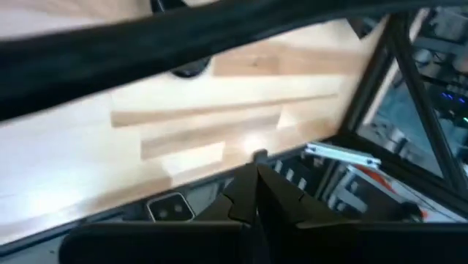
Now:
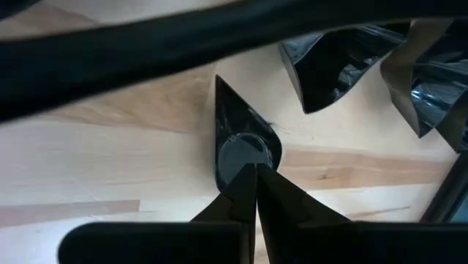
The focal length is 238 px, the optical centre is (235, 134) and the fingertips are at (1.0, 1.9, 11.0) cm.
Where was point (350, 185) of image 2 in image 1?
[279, 73]
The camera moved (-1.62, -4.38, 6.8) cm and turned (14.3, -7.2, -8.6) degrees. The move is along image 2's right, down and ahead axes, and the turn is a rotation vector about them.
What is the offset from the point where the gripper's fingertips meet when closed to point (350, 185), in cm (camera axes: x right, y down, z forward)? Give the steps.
Match in image 1: (279, 73)
Lens distortion: small
Without the rotation = (279, 73) rotated by (-14.3, 7.2, 8.6) degrees = (313, 142)
Disparity in y = 142 − 185 = -43 px
Pixels from centre = 142 − 134 = 8 px
Depth = (focal length × move down − pixels from centre × move ahead) / disparity = (238 × (-4.38) − 8 × 6.8) / (-43) = (-1042.44 − 54.4) / (-43) = -1096.84 / (-43) = 25.5 cm
Right of the camera = (x − centre x) × depth / focal length = (350 − 235) × 25.5 / 238 = 12.3 cm
Down from the camera = (y − centre y) × depth / focal length = (185 − 134) × 25.5 / 238 = 5.5 cm
Offset = (right, down, depth) − fingertips = (12.3, 5.5, 25.5) − (1.0, 1.9, 11.0) = (11.3, 3.6, 14.5) cm
If I closed now, would that point be between the fingertips? no
